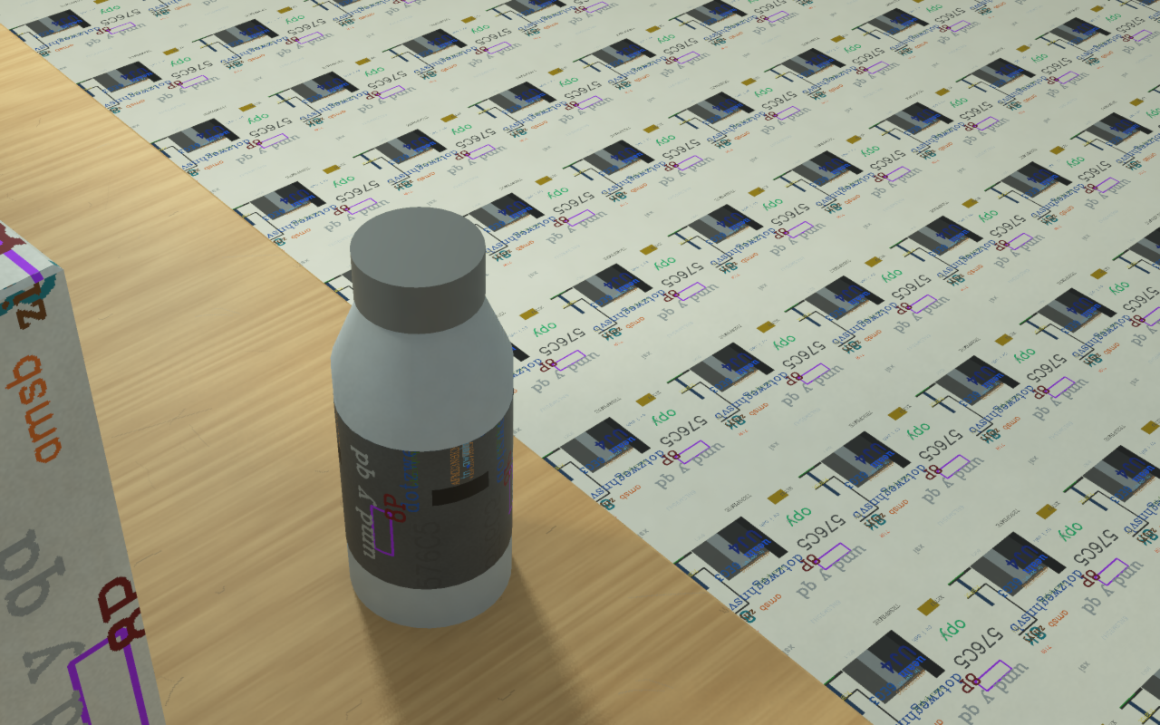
Operator: The bottle at (424, 421) to the point at (859, 281), how far? A rough figure will do.
Robot: Estimated: 1.2 m.
Operator: the point at (418, 257) further than 0.5 m from cam
Reply YES or NO.
Robot: NO
Operator: Find the distance between the bottle at (424, 421) and the camera. A rough figure will do.
Robot: Roughly 0.4 m from the viewpoint.
Operator: What depth would a depth sensor at the camera report for the point at (509, 159)? A rough figure will do.
Robot: 1.7 m from the camera.
Operator: Depth of the point at (578, 532) from the viewer? A rough figure will do.
Robot: I'd say 0.4 m.
